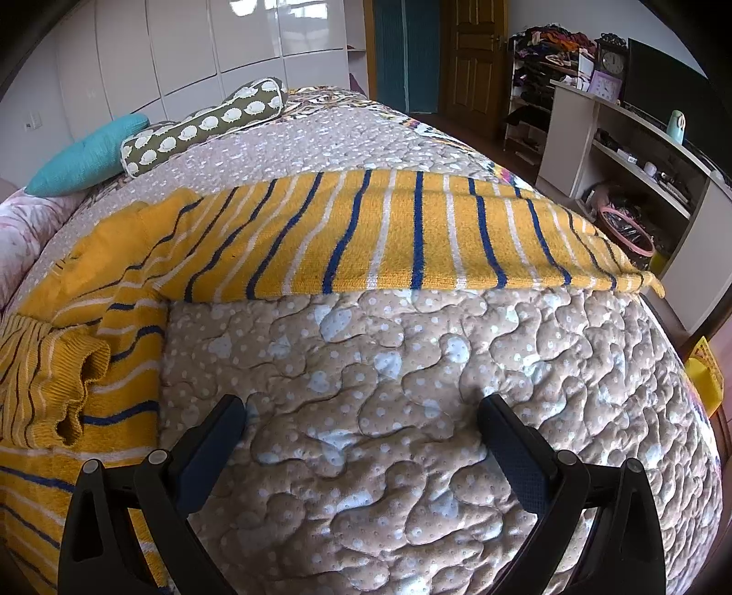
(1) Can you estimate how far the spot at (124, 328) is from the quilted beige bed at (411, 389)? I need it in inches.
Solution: About 6.7 in
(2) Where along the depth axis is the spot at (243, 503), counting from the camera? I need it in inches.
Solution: About 3.2 in
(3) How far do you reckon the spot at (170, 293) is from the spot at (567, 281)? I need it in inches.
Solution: About 8.6 in
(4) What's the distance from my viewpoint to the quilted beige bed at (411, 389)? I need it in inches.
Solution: About 4.3 in
